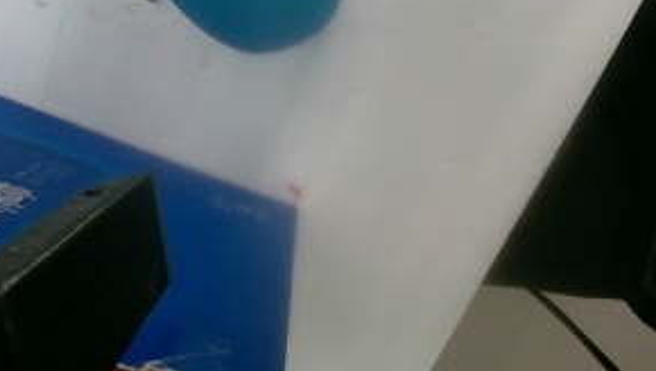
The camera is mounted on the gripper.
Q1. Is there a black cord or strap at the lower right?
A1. Yes, a thin dark line runs down at the lower right.

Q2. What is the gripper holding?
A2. The gripper doesn't appear to be holding anything in view.

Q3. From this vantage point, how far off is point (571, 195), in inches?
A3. ~12.5 in

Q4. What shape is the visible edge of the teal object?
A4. Rounded and curved.

